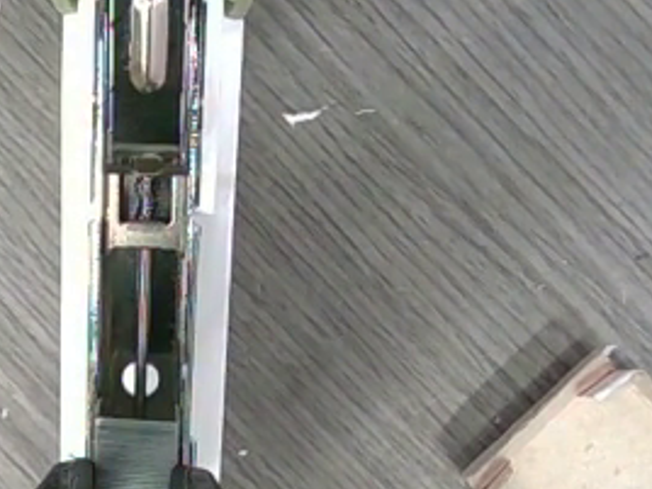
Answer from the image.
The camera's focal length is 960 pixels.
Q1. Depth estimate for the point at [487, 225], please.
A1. The point at [487, 225] sits about 21 centimeters away.

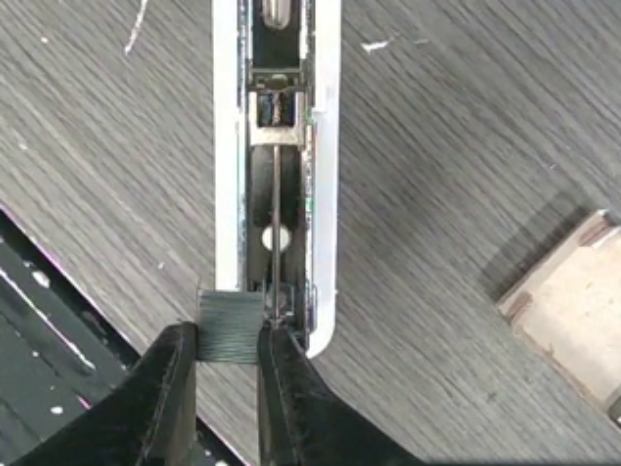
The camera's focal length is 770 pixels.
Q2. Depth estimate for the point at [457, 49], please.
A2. The point at [457, 49] sits about 22 centimeters away.

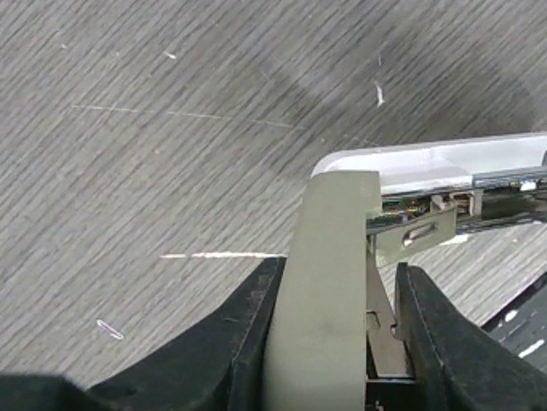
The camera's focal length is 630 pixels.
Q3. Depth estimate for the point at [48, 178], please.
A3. The point at [48, 178] sits about 22 centimeters away.

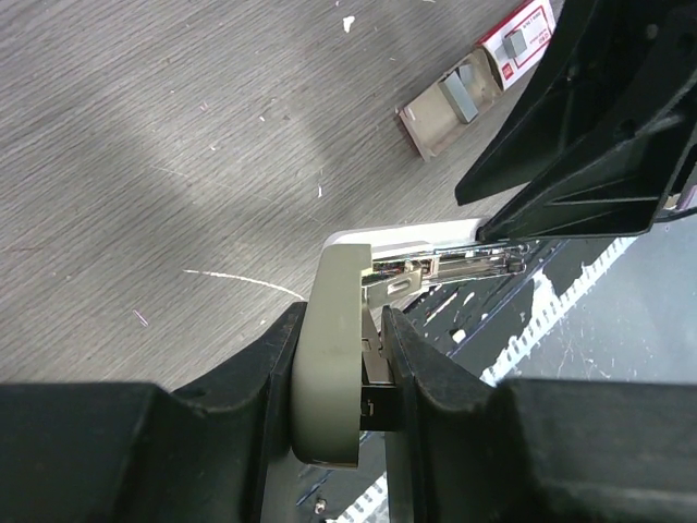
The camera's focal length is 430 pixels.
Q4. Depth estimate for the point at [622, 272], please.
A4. The point at [622, 272] sits about 45 centimeters away.

